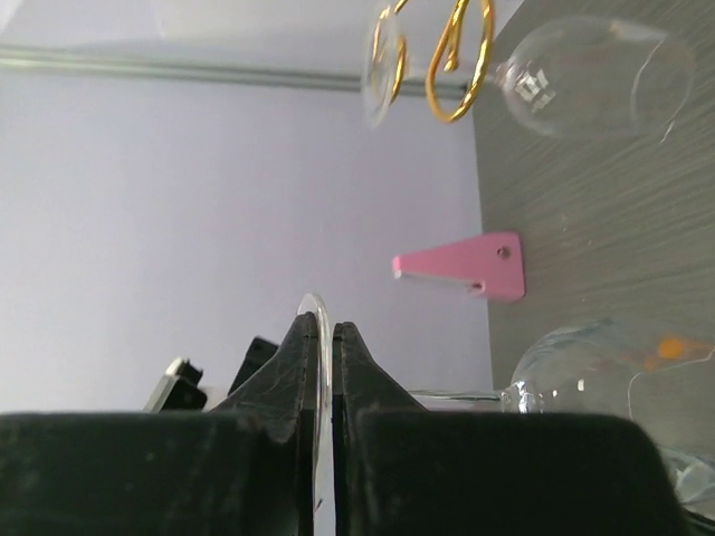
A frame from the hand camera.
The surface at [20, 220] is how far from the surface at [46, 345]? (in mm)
Roughly 227 mm.
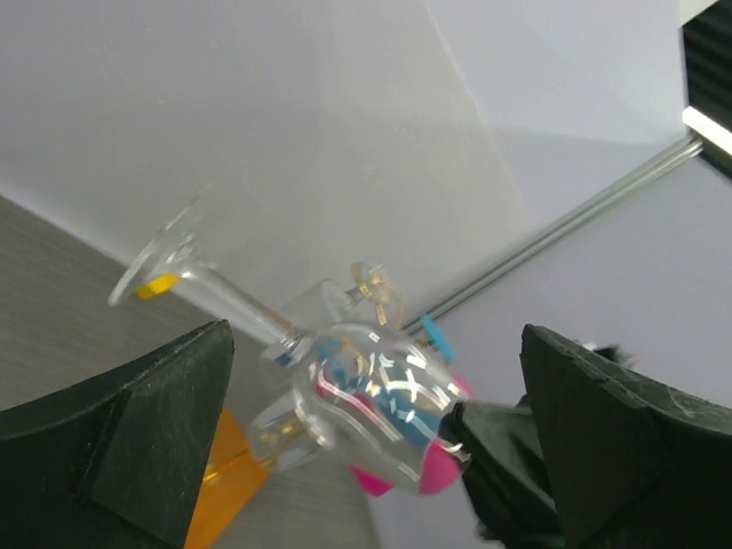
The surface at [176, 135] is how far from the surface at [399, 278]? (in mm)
Roughly 517 mm.
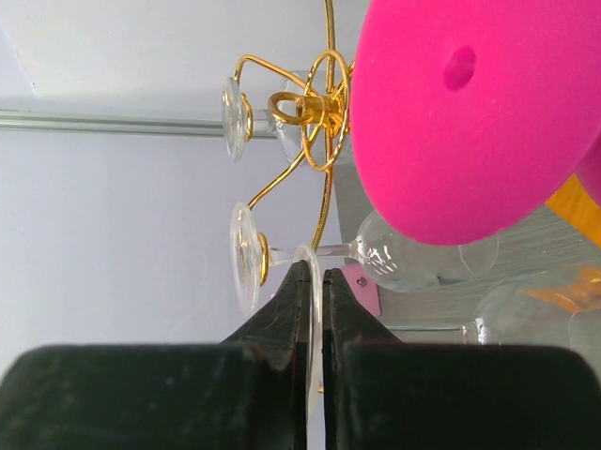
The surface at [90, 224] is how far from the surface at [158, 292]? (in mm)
Roughly 193 mm.
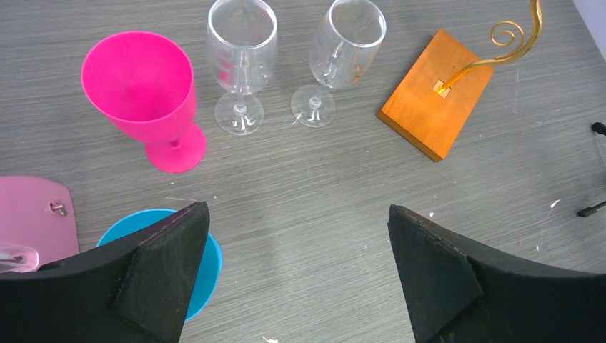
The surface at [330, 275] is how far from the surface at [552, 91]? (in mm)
Roughly 550 mm.
